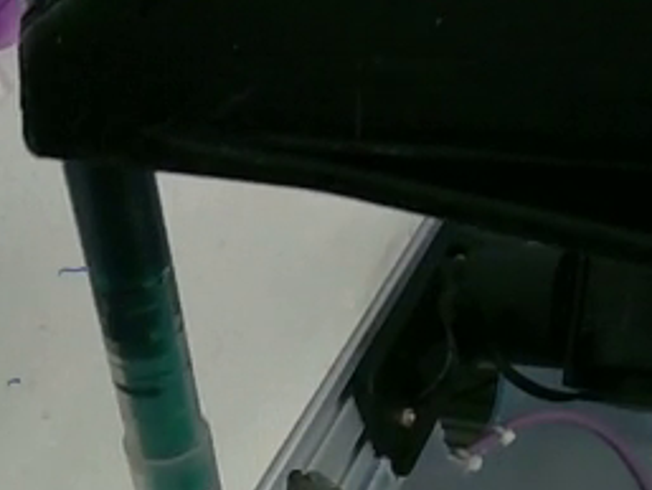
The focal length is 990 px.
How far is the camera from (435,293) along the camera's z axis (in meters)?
0.506

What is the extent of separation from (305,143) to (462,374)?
43.9 centimetres

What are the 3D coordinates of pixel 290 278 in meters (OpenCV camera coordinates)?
(-0.016, 0.014, 0.420)

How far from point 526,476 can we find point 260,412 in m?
0.308

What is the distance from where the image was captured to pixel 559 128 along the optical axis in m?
0.087

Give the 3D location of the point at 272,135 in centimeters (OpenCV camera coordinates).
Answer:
(-0.5, -1.0, 9.0)

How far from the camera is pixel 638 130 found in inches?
3.41

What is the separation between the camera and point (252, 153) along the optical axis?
9.1cm

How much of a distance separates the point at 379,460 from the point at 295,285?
0.114 meters

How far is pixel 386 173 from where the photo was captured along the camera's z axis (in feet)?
0.297

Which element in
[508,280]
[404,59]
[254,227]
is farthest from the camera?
[508,280]

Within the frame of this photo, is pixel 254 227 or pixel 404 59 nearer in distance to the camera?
pixel 404 59

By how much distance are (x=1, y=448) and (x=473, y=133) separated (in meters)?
0.236

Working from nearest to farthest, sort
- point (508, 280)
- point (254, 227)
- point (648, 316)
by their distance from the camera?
point (254, 227) → point (648, 316) → point (508, 280)

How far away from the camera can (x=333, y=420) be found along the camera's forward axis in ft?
1.492

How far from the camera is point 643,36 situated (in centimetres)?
8.3

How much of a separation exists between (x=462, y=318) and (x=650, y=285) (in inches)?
3.42

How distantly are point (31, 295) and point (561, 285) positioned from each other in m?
0.278

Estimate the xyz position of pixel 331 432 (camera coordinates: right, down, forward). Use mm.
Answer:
(2, 85, 449)

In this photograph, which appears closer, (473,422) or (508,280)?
(508,280)

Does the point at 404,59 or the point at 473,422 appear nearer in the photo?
the point at 404,59

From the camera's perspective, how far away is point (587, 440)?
0.762m

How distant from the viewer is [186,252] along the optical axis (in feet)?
1.181
